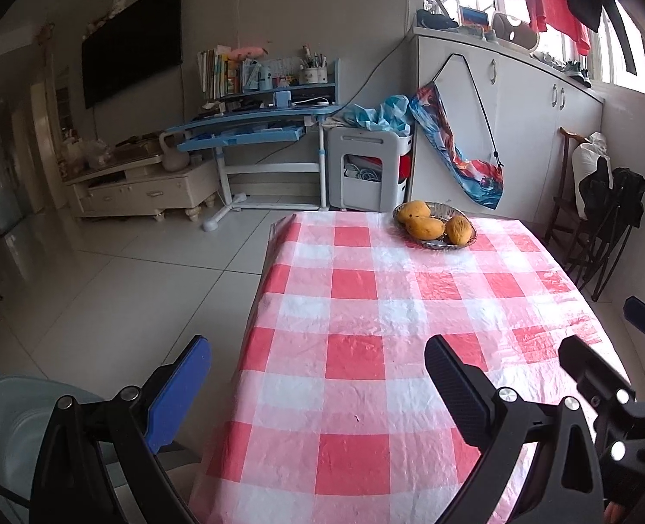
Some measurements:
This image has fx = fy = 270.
Q: Ranking the red-and-white checked table at 373,323 and the blue desk at 248,129 by distance from the camera, which comes out farther?
1: the red-and-white checked table 2: the blue desk
A: 2
Q: More than 14 cm between the camera and the spot at 425,284?
1: No 2: Yes
A: 2
Q: Depth estimate for the spot at 471,229, please.
1: 24.5 cm 2: 9.5 cm 3: 39.3 cm 4: 15.3 cm
A: 3
